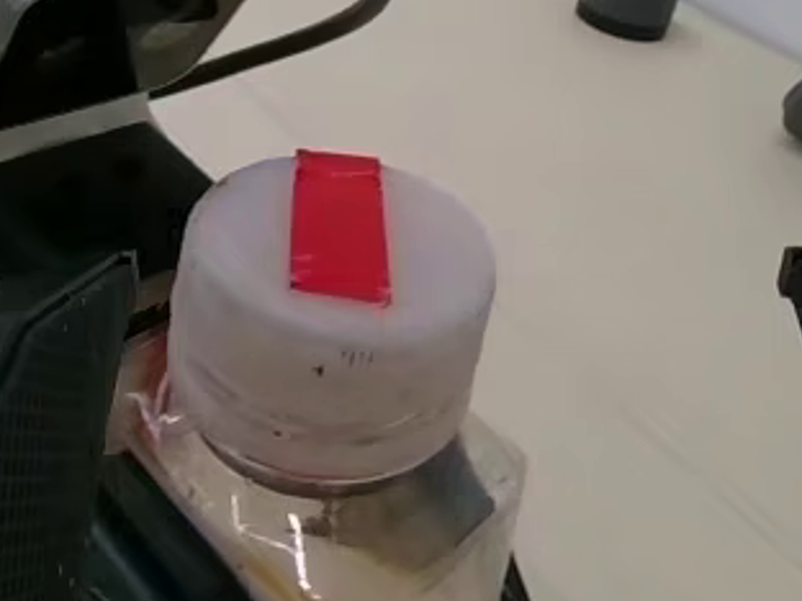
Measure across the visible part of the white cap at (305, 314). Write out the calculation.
Physical size ≈ 3.7 cm
Edge pixels: (177, 285), (478, 354)
Size in pixels = sqrt((478 - 177)^2 + (354 - 285)^2) = 309 px
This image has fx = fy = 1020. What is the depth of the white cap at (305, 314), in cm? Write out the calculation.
Depth = focal length * physical size / size in pixels = 1020 * 3.7 / 309 = 12.2 cm
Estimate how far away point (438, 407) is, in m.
0.122
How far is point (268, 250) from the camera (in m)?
0.122
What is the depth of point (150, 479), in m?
0.135
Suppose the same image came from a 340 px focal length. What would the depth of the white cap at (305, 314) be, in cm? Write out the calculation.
Depth = focal length * physical size / size in pixels = 340 * 3.7 / 309 = 4.1 cm
